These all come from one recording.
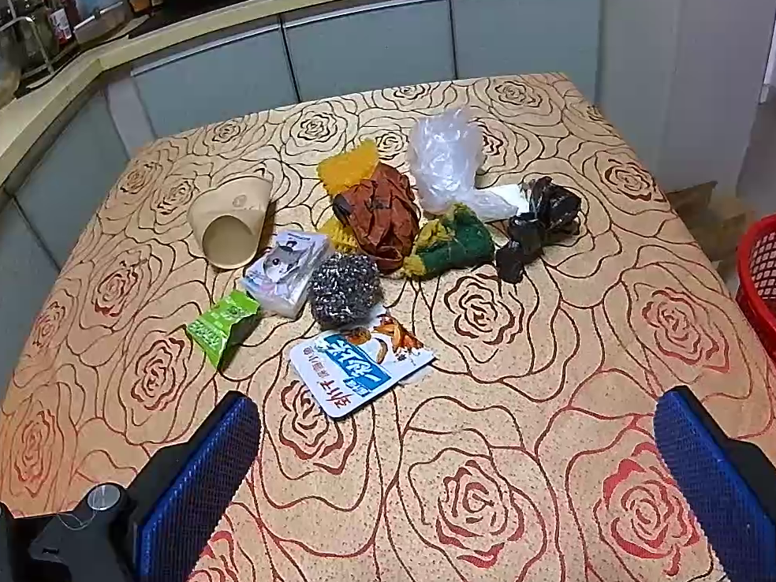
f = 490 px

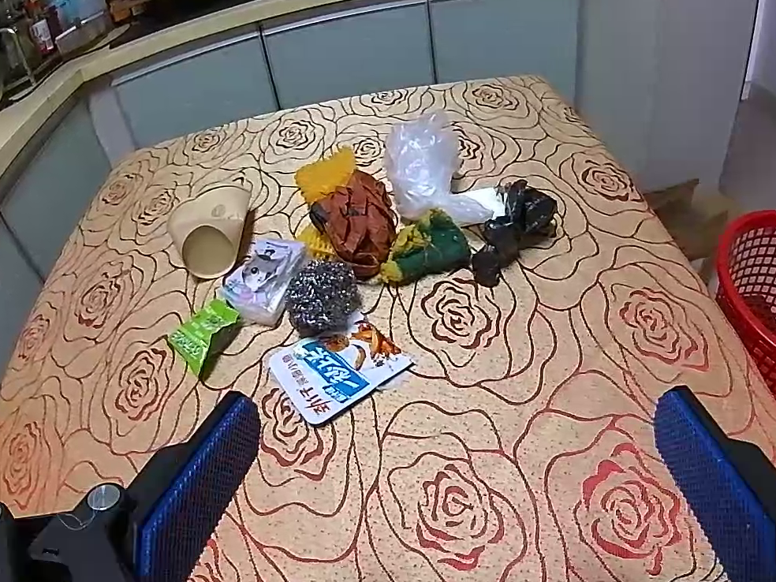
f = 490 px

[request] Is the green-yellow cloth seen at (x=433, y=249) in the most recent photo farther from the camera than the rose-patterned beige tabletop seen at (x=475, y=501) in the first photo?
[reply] Yes
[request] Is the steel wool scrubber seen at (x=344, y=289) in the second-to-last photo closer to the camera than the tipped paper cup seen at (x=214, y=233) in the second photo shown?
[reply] Yes
